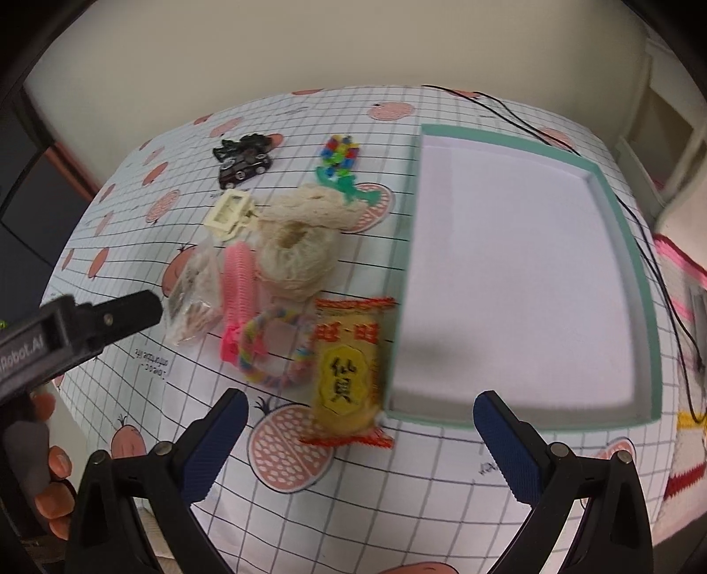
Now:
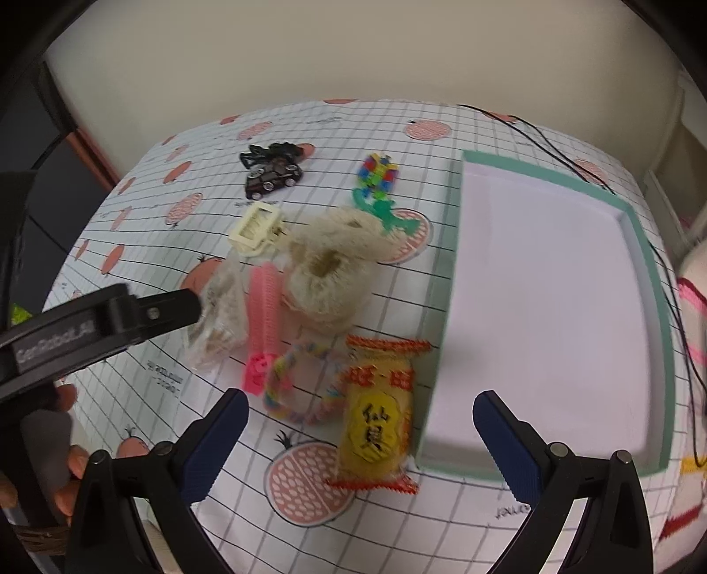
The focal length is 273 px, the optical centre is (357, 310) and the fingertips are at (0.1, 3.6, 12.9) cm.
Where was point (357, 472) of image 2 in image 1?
[331, 428]
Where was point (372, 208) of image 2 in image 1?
[336, 184]
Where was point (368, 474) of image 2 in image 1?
[341, 429]
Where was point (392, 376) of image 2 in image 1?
[356, 330]
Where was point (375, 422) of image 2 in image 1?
[343, 375]
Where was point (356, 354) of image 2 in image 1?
[323, 313]
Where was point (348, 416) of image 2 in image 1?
[318, 371]
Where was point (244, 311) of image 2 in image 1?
[220, 288]
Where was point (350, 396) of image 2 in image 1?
[318, 352]
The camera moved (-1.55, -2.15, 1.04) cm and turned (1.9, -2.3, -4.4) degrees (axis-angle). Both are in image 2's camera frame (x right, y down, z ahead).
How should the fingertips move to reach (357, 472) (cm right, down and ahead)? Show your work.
In image 1: (331, 428)
Lens distortion: too large to triangulate
Depth: about 13.8 cm
Right of the camera: about 0.0 cm
Down from the camera: about 9.4 cm
From the fingertips = (right, down, depth) - fingertips = (0.0, 9.4, 13.8) - (0.1, 3.6, 12.9) = (-0.1, 5.8, 0.9) cm
Would closing now pinch that exact spot? no
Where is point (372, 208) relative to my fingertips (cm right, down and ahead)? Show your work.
In image 1: (336, 184)
Lens distortion: too large to triangulate
Depth: about 23.6 cm
Right of the camera: about 1.4 cm
Down from the camera: about -9.3 cm
From the fingertips = (right, down, depth) - fingertips = (1.4, -9.3, 23.6) - (0.1, 3.6, 12.9) = (1.3, -12.9, 10.7) cm
Would closing now pinch that exact spot? no
